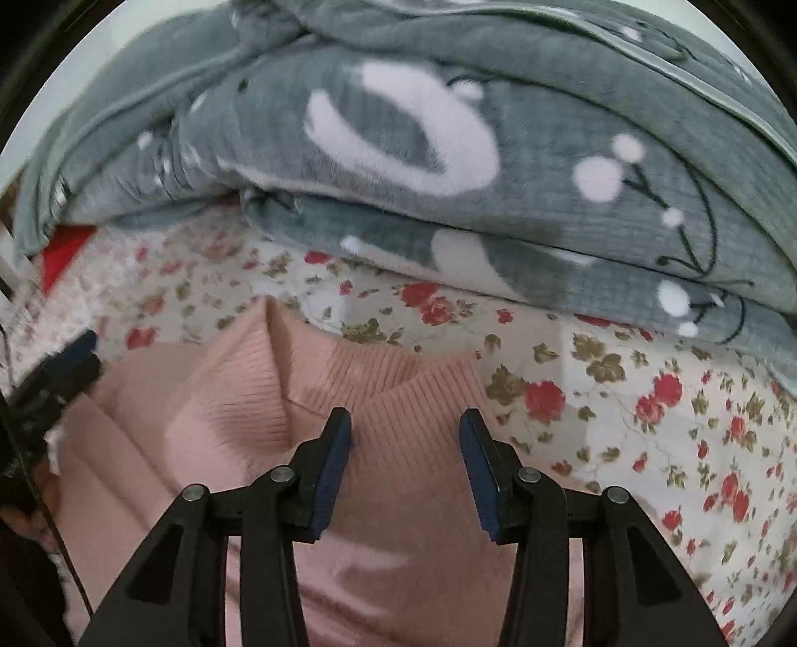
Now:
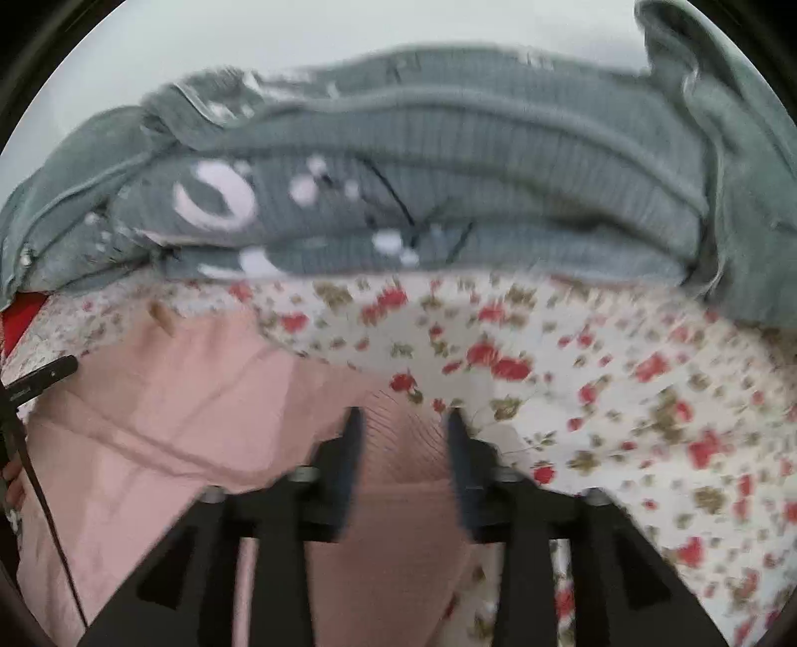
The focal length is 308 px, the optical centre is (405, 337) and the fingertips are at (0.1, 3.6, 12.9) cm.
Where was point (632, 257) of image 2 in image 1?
out of view
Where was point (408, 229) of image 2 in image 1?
[692, 288]
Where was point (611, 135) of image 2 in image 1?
out of view
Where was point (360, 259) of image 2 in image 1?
[637, 312]
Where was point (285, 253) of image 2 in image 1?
[522, 260]
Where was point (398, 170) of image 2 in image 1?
[728, 219]
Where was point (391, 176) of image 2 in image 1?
[719, 222]
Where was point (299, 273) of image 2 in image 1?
[541, 303]
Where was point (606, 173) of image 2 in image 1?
out of view
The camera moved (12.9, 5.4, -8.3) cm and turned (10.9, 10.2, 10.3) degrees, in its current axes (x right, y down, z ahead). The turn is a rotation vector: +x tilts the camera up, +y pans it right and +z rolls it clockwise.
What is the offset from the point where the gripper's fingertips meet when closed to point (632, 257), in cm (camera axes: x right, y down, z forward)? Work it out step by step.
Same point in image 1: out of view, so can't triangulate
Depth ≈ 20.4 cm
Right of the camera ≈ 19.5 cm
Down from the camera ≈ -6.9 cm
Offset = (right, down, depth) − fingertips = (19.5, -6.9, 20.4) − (0.1, 3.6, 12.9) = (19.4, -10.5, 7.5) cm
If I closed now, would that point be between the fingertips? no
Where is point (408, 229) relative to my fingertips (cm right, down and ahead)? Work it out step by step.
Same point in image 1: (692, 288)
Lens distortion: too large to triangulate
Depth ≈ 22.3 cm
Right of the camera ≈ 0.2 cm
Down from the camera ≈ -8.2 cm
Offset = (right, down, depth) − fingertips = (0.2, -8.2, 22.3) − (0.1, 3.6, 12.9) = (0.1, -11.8, 9.4) cm
If I closed now, would that point be between the fingertips? no
